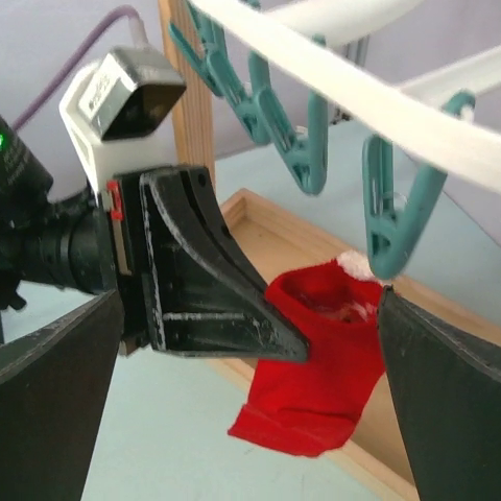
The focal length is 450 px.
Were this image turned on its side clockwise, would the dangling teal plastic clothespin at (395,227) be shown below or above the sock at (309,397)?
Below
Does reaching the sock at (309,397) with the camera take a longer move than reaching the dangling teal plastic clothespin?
Yes
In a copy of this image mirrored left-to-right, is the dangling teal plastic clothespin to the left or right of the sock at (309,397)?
Left
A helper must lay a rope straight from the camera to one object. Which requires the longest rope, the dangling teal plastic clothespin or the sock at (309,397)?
The sock
